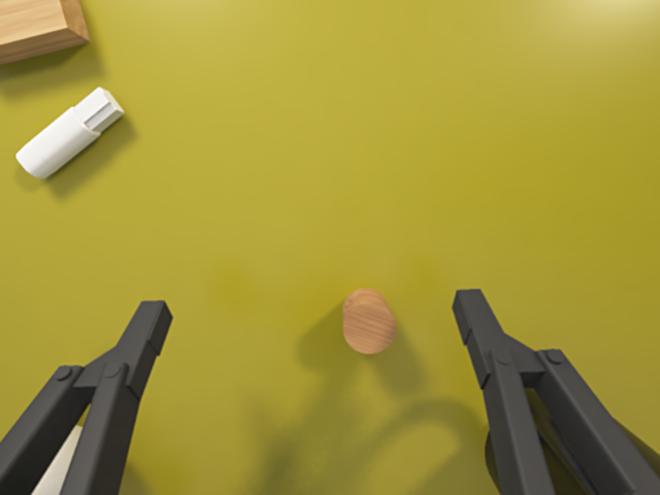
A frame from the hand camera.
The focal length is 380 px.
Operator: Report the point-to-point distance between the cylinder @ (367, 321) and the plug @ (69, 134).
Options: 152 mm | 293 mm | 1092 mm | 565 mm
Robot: 152 mm
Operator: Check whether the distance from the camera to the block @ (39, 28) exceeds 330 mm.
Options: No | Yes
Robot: No
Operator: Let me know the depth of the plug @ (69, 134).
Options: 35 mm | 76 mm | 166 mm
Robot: 166 mm
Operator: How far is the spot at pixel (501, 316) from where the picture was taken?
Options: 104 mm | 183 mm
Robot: 183 mm
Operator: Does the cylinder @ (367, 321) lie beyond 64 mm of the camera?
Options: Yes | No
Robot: Yes
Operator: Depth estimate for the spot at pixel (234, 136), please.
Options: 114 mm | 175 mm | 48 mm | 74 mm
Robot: 175 mm
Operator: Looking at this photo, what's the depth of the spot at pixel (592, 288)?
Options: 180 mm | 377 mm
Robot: 180 mm
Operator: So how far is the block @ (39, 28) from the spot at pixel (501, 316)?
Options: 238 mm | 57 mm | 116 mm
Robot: 238 mm
